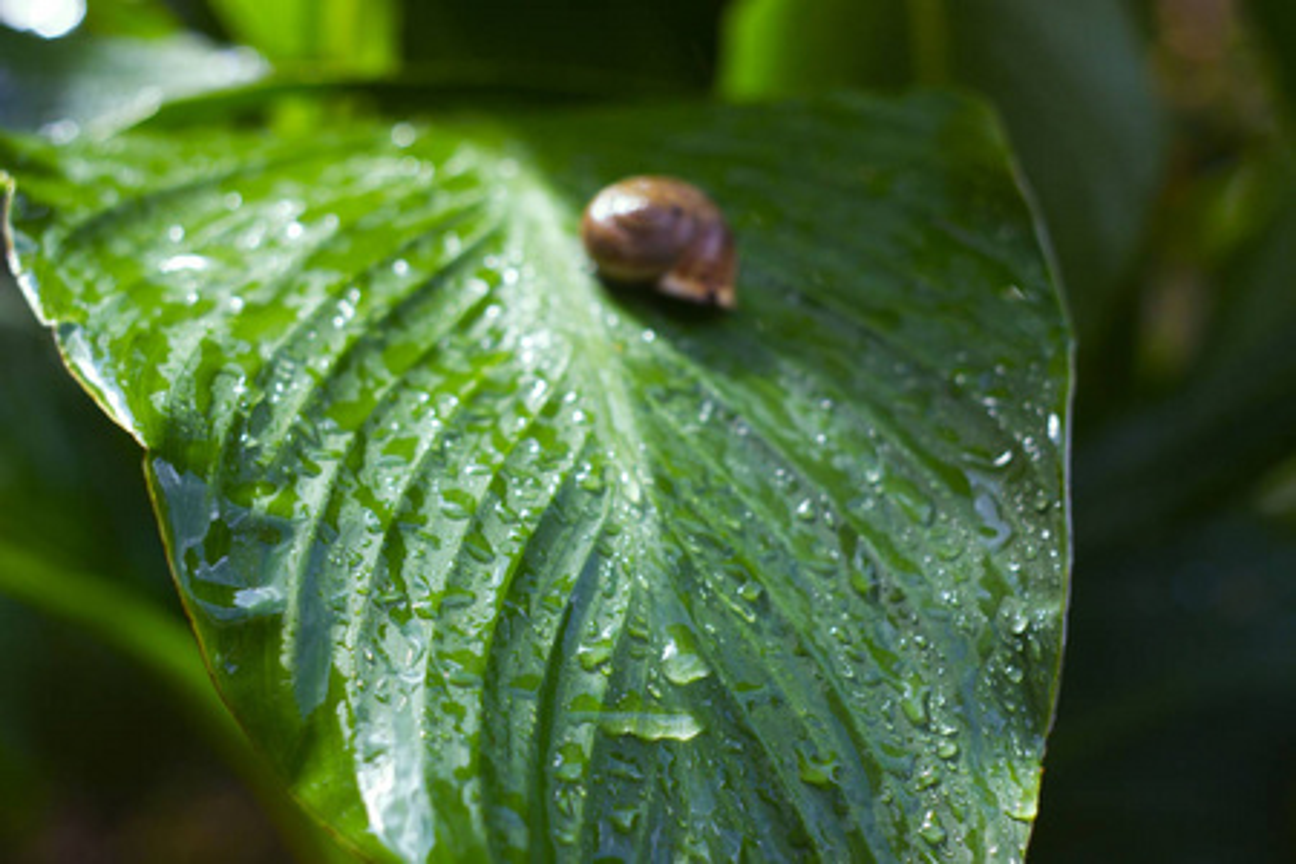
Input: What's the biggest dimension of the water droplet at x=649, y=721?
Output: ~1.2 cm.
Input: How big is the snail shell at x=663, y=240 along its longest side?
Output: ~2.6 cm.
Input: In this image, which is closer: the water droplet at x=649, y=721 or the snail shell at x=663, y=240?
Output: The water droplet.
